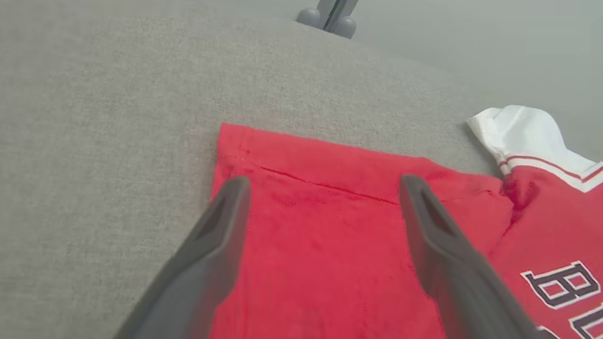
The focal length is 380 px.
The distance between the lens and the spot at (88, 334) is one hundred forty-six millimetres.
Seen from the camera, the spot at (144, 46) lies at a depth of two hundred forty-six millimetres.
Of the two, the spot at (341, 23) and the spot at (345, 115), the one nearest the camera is the spot at (345, 115).
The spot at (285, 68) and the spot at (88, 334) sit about two hundred seven millimetres from each other.
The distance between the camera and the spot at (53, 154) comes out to one hundred seventy-nine millimetres.
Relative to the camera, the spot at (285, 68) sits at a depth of two hundred eighty-seven millimetres.
